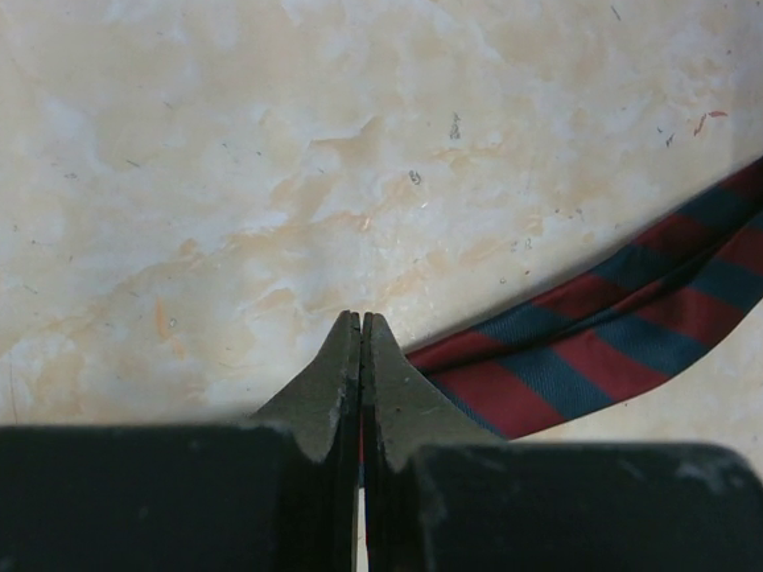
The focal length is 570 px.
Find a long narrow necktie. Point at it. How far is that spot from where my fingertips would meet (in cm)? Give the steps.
Where the fingertips would meet: at (361, 329), depth ≈ 14.9 cm
Long narrow necktie: at (596, 341), depth ≈ 24.2 cm
Ahead = object depth - fingertip depth = 24.2 - 14.9 = 9.3 cm
Right of the fingertips ≈ 10.0 cm
Down from the fingertips ≈ 1.7 cm
Total distance = √(ahead² + right² + down²) = √(9.3² + 10.0² + 1.7²) = 13.8 cm
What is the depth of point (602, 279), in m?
0.25
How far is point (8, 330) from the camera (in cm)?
17.8
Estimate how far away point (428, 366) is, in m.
0.22
